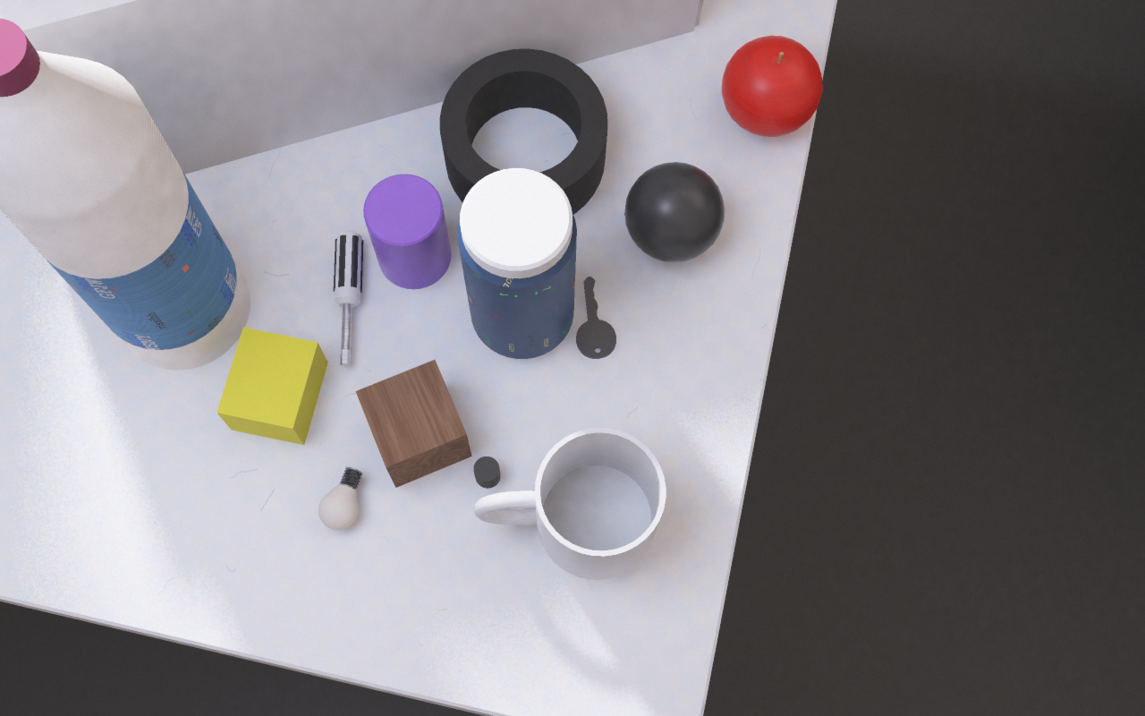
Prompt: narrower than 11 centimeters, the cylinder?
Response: Yes.

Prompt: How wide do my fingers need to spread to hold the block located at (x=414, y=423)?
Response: 5.1 centimeters or so.

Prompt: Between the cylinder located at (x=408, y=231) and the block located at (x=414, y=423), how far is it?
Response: Approximately 11.8 centimeters.

